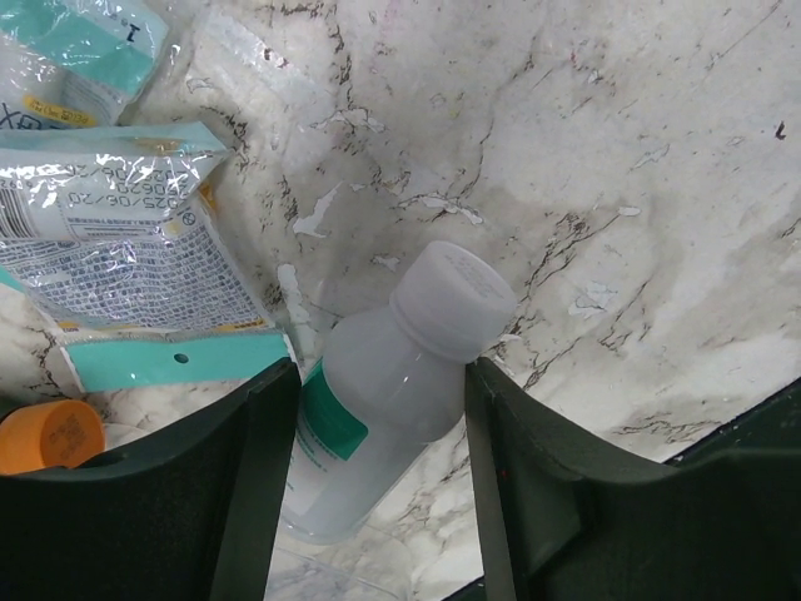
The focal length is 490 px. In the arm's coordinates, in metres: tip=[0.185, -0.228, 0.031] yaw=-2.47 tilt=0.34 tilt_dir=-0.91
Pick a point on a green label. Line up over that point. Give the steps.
Green label: at (338, 431)
Where the gripper would land: (381, 368)
Gap right in the image ≈ -0.010 m
Gap up in the image ≈ 0.002 m
Image right, in the arm's axes = (cos(yaw), sin(yaw)) = (cos(-2.47), sin(-2.47)) = (-0.783, -0.622)
Image up, in the arm's axes = (-sin(yaw), cos(yaw)) = (0.622, -0.783)
Move = gap right * image right + gap up * image up = -0.010 * (-0.783, -0.622) + 0.002 * (0.622, -0.783) = (0.009, 0.005) m
New position = tip + move = (0.185, -0.228) + (0.009, 0.005) = (0.194, -0.223) m
Distance to move = sqrt(0.009^2 + 0.005^2) = 0.010 m
Lined up to begin with (within 0.02 m)? 0.010 < 0.02, so yes
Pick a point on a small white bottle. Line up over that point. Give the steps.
Small white bottle: at (384, 388)
Where the gripper would land: (381, 368)
Gap right in the image ≈ 0.002 m
Gap up in the image ≈ 0.015 m (as if seen from straight overhead; perspective puts the point's pixel below the landing spot)
Image right, in the arm's axes = (cos(yaw), sin(yaw)) = (cos(-2.47), sin(-2.47)) = (-0.783, -0.622)
Image up, in the arm's axes = (-sin(yaw), cos(yaw)) = (0.622, -0.783)
Move = gap right * image right + gap up * image up = 0.002 * (-0.783, -0.622) + 0.015 * (0.622, -0.783) = (0.008, -0.013) m
New position = tip + move = (0.185, -0.228) + (0.008, -0.013) = (0.193, -0.241) m
Distance to move = sqrt(0.008^2 + (-0.013)^2) = 0.015 m
Lined up to begin with (within 0.02 m)? 0.015 < 0.02, so yes
